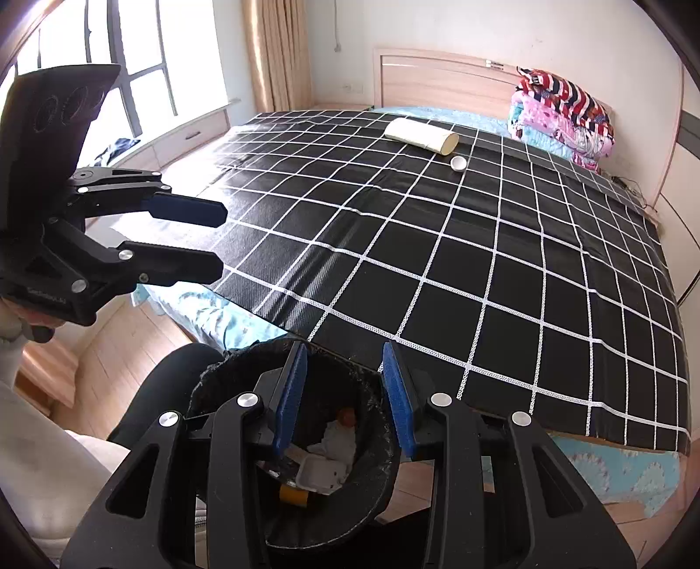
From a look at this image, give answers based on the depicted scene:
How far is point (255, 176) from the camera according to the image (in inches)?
10.94

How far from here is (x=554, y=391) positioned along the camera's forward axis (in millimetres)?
108

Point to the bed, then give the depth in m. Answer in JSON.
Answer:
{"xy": [437, 245], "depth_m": 0.182}

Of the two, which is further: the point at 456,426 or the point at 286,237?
the point at 286,237

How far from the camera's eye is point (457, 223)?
7.73 inches

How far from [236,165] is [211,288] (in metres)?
0.217

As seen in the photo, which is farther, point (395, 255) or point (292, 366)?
point (395, 255)

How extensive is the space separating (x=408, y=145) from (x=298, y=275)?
0.241 m

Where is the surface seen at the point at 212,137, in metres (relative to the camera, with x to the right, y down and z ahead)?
(-0.754, -0.836, 1.182)

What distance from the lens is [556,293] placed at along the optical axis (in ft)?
0.478

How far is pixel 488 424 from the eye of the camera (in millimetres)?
69

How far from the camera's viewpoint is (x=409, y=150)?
29.2cm

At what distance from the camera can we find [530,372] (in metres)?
0.118

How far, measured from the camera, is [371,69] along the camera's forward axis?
1.342m

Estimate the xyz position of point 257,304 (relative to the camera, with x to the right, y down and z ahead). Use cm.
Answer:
(-5.8, 1.0, 16.4)

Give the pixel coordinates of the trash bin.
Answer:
(228, 376)

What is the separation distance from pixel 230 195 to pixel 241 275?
0.127 meters

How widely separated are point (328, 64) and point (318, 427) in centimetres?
207.7
